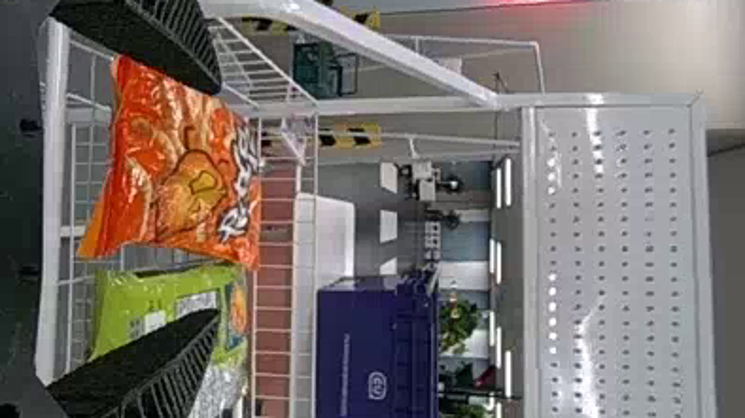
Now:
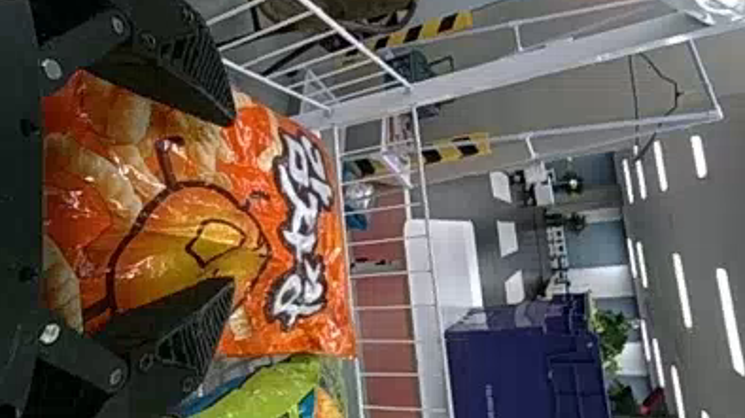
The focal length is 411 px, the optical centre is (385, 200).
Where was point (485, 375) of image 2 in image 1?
[345, 324]
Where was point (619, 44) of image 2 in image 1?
[436, 104]
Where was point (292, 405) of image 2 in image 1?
[221, 284]
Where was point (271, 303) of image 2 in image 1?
[219, 223]
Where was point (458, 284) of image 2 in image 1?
[334, 256]
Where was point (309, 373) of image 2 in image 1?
[230, 272]
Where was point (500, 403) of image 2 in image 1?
[354, 348]
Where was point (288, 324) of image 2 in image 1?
[223, 240]
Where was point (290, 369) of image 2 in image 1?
[217, 267]
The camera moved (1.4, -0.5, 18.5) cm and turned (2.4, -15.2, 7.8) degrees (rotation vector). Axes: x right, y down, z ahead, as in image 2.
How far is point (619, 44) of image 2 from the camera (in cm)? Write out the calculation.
Same point in image 1: (436, 104)
Lens distortion: small
Corrected for the turn = (436, 104) rotated by (-2.4, 15.2, -7.8) degrees = (538, 102)
Shift in x = 538 − 619 = -81 px
Pixels from centre = 538 − 385 = 153 px
Depth = (focal length × move right − pixels from centre × move ahead) ÷ shift = (411 × 1.4 − 153 × 18.5) ÷ (-81) = (575.4 − 2830.5) ÷ (-81) = -2255.1 ÷ (-81) = 27.8 cm
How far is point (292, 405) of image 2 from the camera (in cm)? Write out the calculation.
Same point in image 1: (221, 284)
Lens distortion: small
Corrected for the turn = (221, 284) rotated by (-2.4, 15.2, -7.8) degrees = (350, 310)
Shift in y = 310 − 405 = -95 px
Pixels from centre = 310 − 200 = 110 px
Depth = (focal length × move down − pixels from centre × move ahead) ÷ shift = (411 × (-0.5) − 110 × 18.5) ÷ (-95) = (-205.5 − 2035) ÷ (-95) = -2240.5 ÷ (-95) = 23.6 cm
